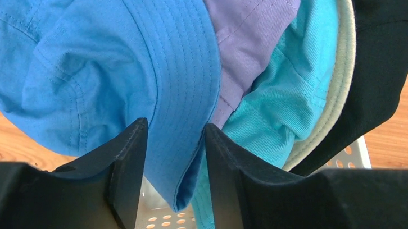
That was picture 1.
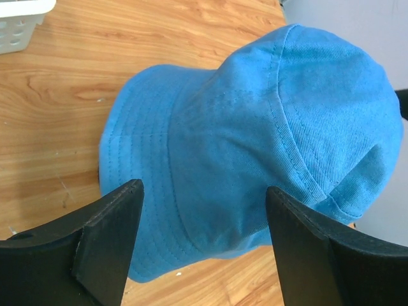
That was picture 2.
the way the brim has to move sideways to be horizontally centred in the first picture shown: left.
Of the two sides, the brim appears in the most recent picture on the left.
